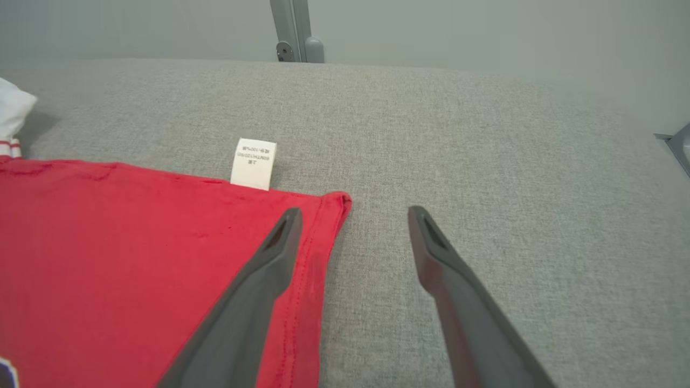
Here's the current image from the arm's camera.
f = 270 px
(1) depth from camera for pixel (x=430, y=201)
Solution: The camera sees pixel (x=430, y=201) at a depth of 0.184m.
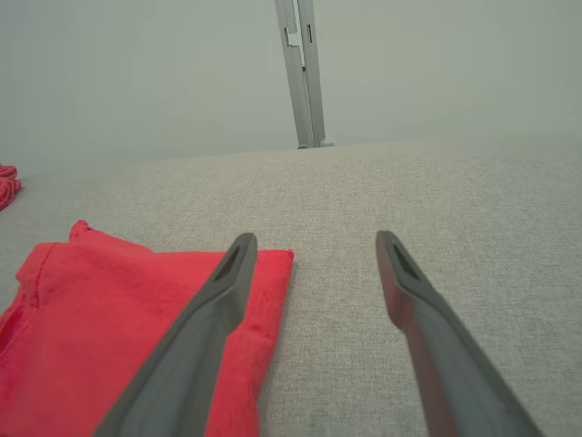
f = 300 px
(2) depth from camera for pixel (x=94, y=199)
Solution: The camera sees pixel (x=94, y=199) at a depth of 0.408m.
